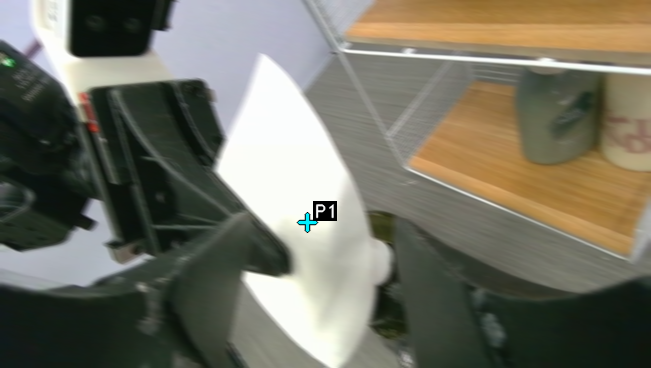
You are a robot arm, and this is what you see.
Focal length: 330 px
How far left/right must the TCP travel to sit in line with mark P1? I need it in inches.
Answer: left by 0.2
